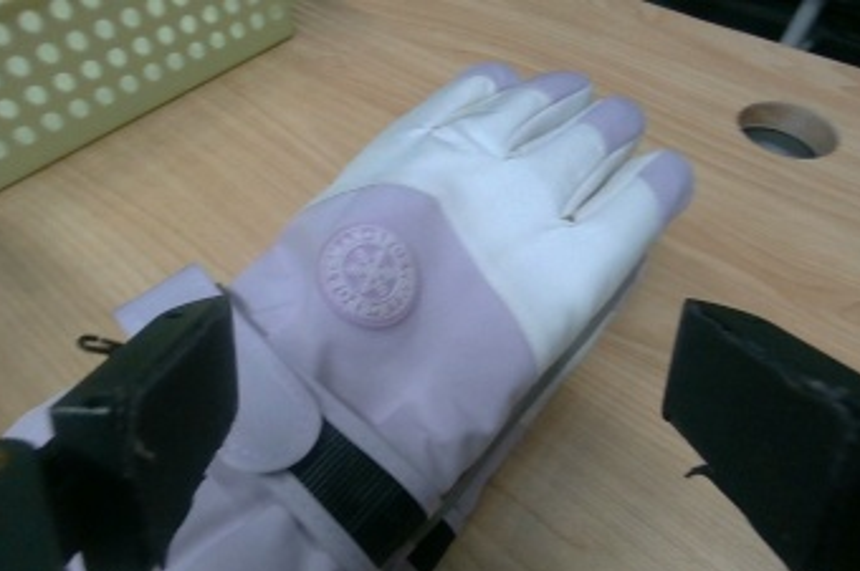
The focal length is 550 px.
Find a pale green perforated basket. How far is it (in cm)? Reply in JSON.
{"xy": [3, 79], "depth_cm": 25.5}
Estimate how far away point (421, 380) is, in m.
0.14
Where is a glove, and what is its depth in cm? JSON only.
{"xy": [428, 296], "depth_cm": 15.4}
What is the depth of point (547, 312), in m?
0.15
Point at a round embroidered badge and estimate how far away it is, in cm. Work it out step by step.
Position in the image: (368, 284)
Endpoints: (368, 226), (368, 324)
Size in pixels = 324 - 226 = 98 px
True size ≈ 2.9 cm
Depth = focal length * true size / size in pixels = 550 * 2.9 / 98 = 16.3 cm
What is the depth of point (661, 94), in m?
0.32
